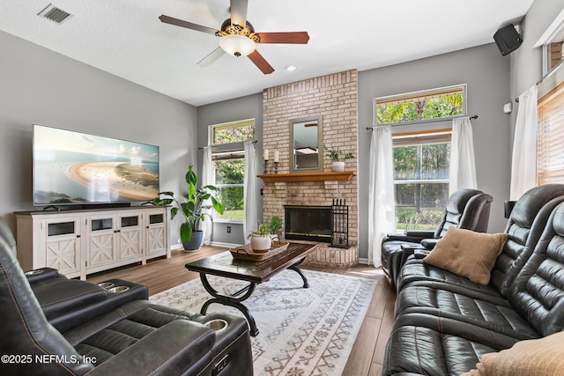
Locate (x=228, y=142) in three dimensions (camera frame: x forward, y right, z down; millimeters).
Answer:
(5434, -1118, -961)

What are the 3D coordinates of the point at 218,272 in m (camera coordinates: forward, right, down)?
(2.08, -0.51, 0.68)

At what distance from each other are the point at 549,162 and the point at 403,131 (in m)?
1.65

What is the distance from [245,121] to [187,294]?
11.4 feet

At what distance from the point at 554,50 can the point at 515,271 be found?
7.77 feet

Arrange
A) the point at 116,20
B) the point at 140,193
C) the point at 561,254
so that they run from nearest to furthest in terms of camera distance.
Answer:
the point at 561,254 → the point at 116,20 → the point at 140,193

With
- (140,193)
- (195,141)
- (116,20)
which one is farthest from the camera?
(195,141)

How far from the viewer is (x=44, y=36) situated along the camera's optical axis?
3127 mm

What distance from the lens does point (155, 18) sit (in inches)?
111

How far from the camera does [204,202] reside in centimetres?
546

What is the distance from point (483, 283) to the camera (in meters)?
1.78

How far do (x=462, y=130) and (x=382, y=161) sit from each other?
103cm

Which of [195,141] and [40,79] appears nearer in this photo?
[40,79]

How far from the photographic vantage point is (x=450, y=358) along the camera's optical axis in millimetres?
982

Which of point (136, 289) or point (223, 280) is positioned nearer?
point (136, 289)

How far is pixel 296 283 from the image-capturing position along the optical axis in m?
3.12

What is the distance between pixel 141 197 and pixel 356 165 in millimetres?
3514

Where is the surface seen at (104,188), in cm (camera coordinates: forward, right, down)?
(377, -258, 0)

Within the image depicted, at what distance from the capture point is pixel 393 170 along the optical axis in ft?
12.7

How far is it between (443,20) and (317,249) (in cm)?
325

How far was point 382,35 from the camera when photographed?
3141mm

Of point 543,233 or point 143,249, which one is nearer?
point 543,233

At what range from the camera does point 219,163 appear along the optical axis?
555 cm
